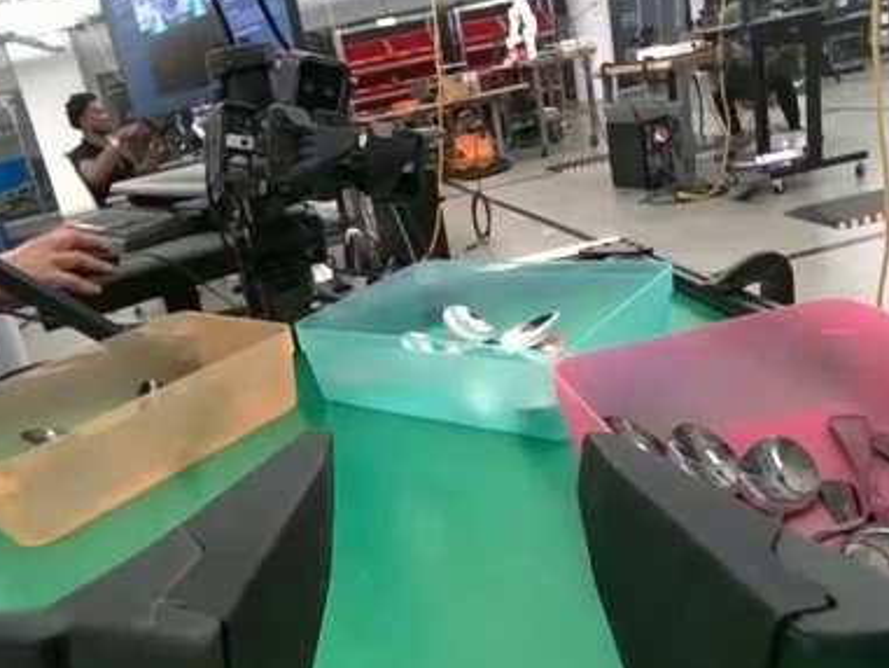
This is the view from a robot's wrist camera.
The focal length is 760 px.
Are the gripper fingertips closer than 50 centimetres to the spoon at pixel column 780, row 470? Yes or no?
Yes.

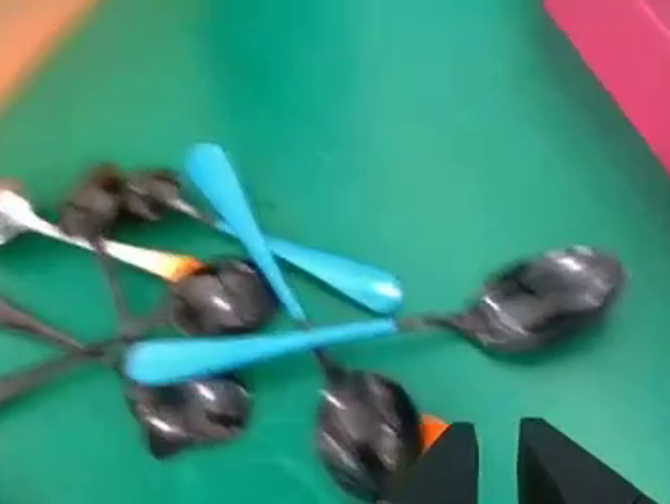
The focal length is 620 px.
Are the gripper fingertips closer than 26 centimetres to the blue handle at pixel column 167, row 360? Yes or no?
Yes.

